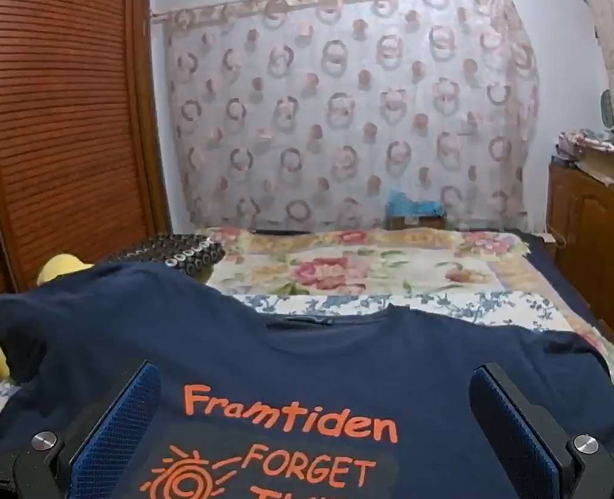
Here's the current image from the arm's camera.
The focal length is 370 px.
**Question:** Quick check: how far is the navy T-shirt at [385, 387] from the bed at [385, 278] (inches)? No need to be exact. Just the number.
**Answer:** 35

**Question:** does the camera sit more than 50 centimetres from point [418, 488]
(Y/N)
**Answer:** N

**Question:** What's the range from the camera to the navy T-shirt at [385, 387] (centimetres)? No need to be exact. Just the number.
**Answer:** 32

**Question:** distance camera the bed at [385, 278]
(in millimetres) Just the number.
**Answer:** 1193

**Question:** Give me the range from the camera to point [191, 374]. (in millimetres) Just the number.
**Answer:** 354

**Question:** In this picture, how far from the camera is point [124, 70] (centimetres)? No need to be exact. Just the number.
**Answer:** 120

